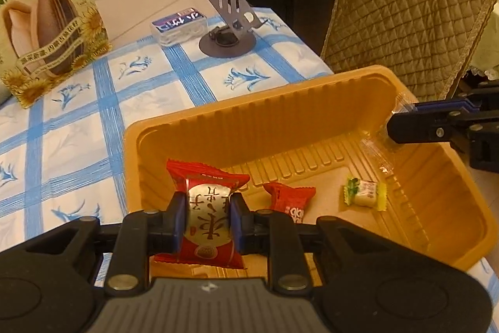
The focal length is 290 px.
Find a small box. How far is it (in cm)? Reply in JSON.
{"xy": [177, 27], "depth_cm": 43.8}
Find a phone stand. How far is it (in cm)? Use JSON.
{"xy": [227, 17], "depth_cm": 37.9}
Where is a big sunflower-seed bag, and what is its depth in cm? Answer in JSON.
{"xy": [36, 13], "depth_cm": 34.5}
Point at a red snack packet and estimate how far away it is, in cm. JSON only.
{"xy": [209, 193], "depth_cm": 14.7}
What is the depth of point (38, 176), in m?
0.312
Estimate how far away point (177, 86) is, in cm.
38.5
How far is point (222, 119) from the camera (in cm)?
25.9
